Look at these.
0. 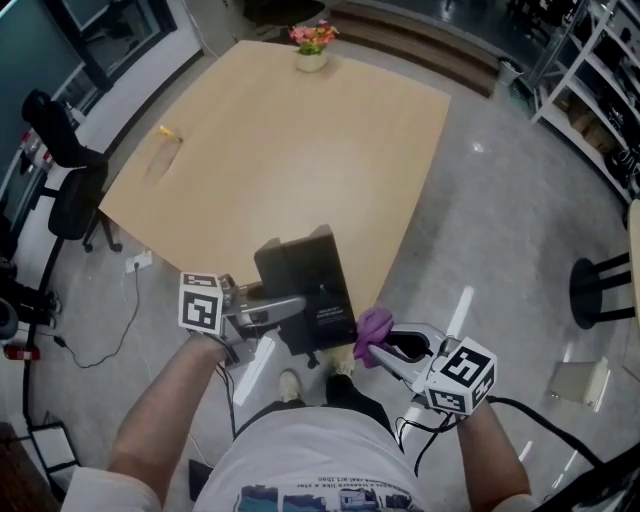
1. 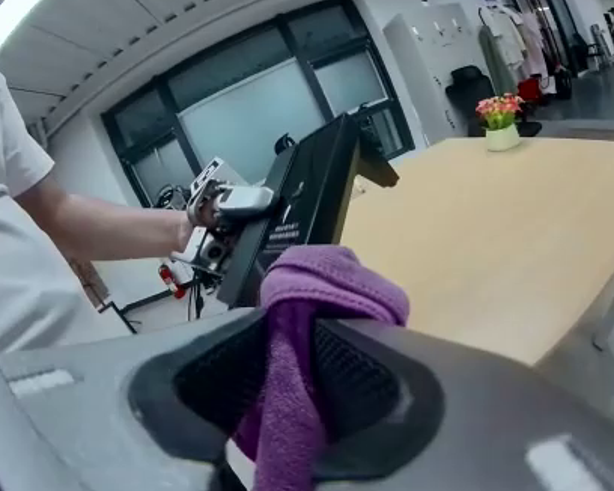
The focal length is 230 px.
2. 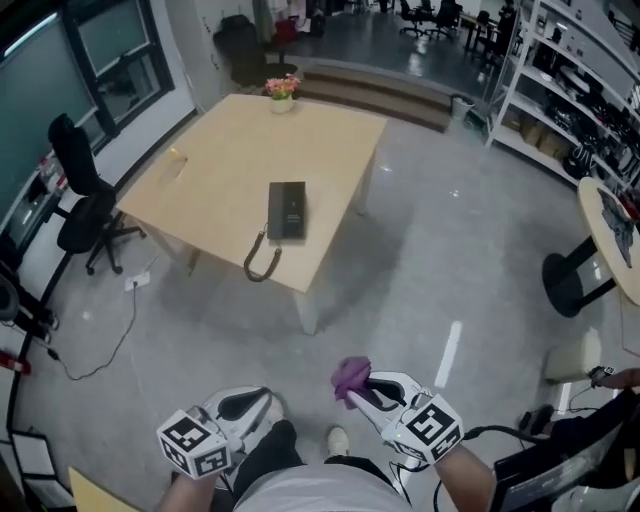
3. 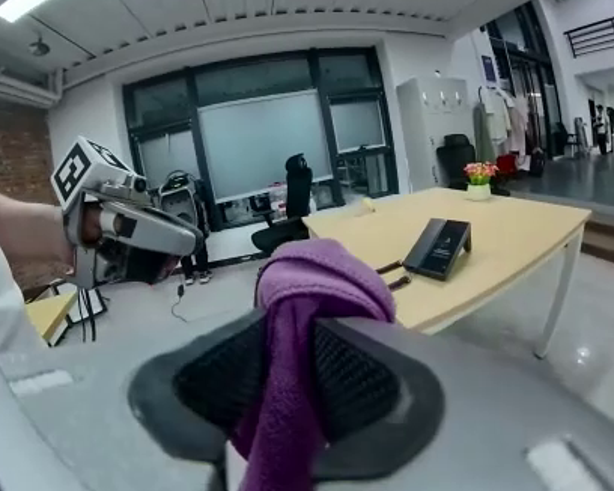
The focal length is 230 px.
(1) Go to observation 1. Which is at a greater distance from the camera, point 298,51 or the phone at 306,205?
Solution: Point 298,51.
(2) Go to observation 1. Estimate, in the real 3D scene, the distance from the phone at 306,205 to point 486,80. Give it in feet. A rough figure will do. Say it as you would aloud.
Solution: Nine feet.
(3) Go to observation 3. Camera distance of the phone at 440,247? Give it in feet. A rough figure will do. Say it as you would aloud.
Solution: Two feet.
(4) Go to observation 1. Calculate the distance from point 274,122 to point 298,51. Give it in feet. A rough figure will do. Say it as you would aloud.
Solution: Three feet.
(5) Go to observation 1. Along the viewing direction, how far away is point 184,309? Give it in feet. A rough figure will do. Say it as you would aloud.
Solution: Seven feet.
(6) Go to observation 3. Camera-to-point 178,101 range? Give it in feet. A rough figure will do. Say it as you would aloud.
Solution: Seven feet.
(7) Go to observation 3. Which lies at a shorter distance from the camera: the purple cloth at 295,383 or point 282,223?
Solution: The purple cloth at 295,383.
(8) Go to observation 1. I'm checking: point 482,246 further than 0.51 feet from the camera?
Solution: Yes.
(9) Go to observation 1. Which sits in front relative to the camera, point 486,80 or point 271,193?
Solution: Point 271,193.
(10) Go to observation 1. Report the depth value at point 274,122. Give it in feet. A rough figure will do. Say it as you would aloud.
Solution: Eight feet.
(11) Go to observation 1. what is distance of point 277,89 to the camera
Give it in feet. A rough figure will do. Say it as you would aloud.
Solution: Seven feet.
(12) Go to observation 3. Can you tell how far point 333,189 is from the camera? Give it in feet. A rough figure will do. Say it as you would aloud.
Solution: Ten feet.
